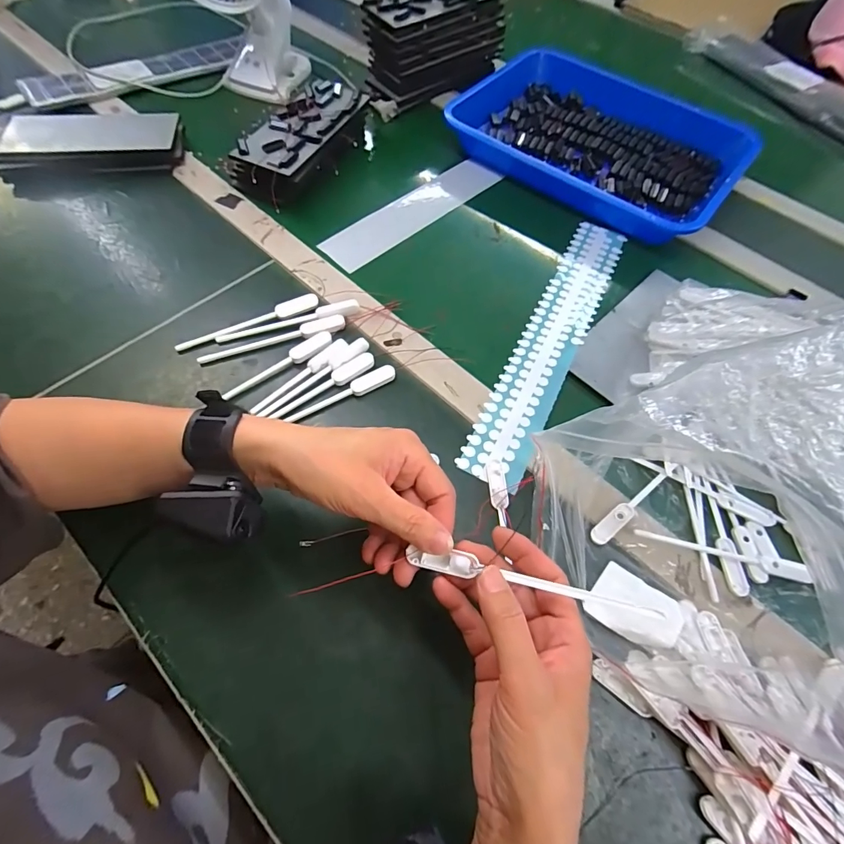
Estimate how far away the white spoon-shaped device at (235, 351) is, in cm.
42.6
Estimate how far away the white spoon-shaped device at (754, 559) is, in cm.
34.6
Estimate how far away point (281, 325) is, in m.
0.433
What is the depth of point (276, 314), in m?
0.432
